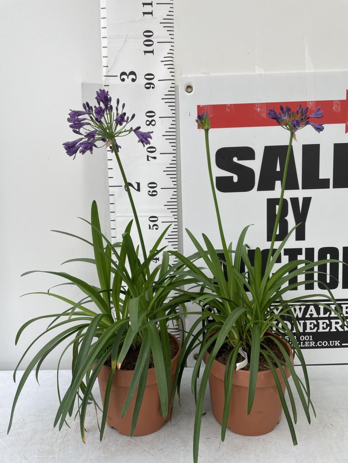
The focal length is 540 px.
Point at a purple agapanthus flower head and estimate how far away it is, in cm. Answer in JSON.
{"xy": [100, 126], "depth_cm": 123.7}
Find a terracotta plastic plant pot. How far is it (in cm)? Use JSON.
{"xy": [148, 402], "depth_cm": 134.5}
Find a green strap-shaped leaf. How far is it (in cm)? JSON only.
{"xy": [33, 364], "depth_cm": 127.8}
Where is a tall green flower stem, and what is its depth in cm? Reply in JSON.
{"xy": [215, 199], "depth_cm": 133.6}
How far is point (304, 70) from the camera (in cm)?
158.4
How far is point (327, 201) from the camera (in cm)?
163.2
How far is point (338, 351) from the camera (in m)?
1.698
